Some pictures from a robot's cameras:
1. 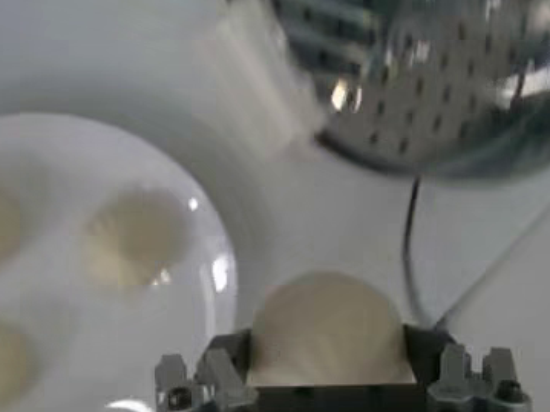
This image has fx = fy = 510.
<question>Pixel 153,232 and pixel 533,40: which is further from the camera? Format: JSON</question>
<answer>{"result": "pixel 153,232"}</answer>
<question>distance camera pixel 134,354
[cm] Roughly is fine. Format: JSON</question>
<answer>{"result_cm": 48}</answer>
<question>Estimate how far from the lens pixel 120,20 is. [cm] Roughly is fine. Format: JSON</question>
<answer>{"result_cm": 45}</answer>
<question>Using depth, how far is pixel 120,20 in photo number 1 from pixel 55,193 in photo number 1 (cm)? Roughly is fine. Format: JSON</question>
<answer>{"result_cm": 16}</answer>
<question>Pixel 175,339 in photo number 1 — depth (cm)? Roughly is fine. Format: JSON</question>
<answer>{"result_cm": 49}</answer>
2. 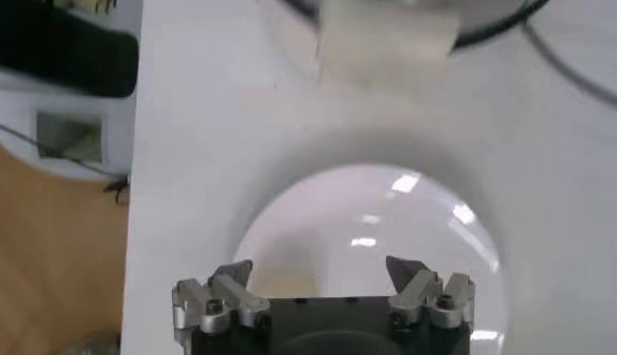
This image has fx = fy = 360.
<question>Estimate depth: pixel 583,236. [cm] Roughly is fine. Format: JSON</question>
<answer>{"result_cm": 42}</answer>
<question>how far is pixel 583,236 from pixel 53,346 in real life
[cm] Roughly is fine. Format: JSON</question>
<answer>{"result_cm": 146}</answer>
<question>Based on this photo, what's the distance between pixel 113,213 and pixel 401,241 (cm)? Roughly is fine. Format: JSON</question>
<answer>{"result_cm": 106}</answer>
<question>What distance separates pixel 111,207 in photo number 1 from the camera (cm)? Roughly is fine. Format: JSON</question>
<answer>{"result_cm": 46}</answer>
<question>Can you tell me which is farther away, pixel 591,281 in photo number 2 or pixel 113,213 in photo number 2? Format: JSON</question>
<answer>{"result": "pixel 113,213 in photo number 2"}</answer>
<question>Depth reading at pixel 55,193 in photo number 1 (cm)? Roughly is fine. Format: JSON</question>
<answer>{"result_cm": 45}</answer>
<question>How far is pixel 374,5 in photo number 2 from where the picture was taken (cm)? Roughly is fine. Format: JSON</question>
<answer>{"result_cm": 21}</answer>
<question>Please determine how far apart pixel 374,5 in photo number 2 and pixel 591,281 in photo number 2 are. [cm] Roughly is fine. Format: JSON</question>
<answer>{"result_cm": 43}</answer>
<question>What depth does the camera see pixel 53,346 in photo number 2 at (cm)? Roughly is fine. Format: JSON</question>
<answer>{"result_cm": 114}</answer>
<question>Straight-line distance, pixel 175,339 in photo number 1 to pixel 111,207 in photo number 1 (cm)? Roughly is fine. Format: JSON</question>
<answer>{"result_cm": 14}</answer>
